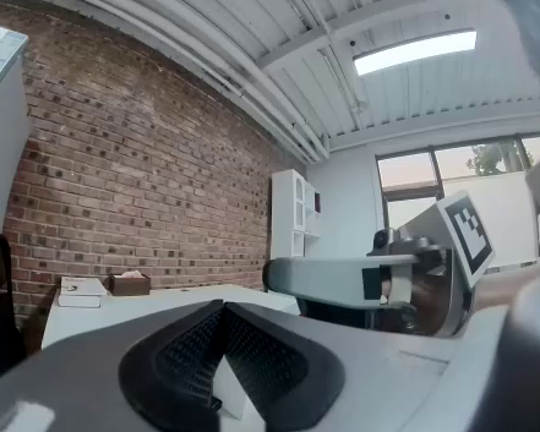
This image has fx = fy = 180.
I need to know if pixel 380,127 is closer than 7 meters to the camera. Answer yes or no.
Yes.
the depth at the desk at 151,300 (m)? Digits only.
0.77
Checking: how far is pixel 345,100 from my camera right now (m)? Digits only.
2.50
Distance from camera: which is greater, pixel 328,204 or pixel 119,99?
pixel 328,204
Depth difference? pixel 268,126 vs. pixel 165,233. (in m) Digits only.
1.31
Depth to pixel 274,107, please. (in m) Digits only.
1.99
How far apart, point to point, are pixel 380,127 and the desk at 151,300 (m)? Digits only.
4.05
